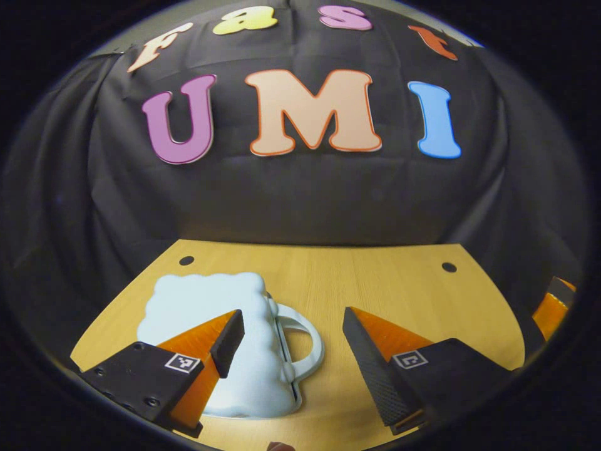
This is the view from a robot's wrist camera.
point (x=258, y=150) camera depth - 0.49 meters
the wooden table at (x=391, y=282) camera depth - 0.47 meters
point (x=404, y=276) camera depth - 0.49 meters
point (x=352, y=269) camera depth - 0.54 meters
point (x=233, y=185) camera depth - 0.56 meters
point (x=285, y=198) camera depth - 0.57 meters
